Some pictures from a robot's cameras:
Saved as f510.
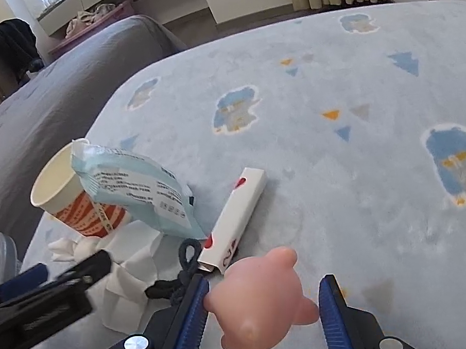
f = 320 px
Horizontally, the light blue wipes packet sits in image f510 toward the left.
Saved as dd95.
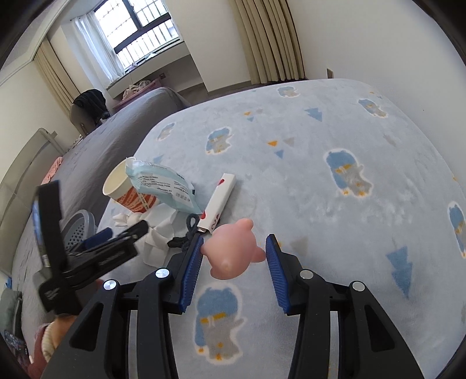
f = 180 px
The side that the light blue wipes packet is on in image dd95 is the left.
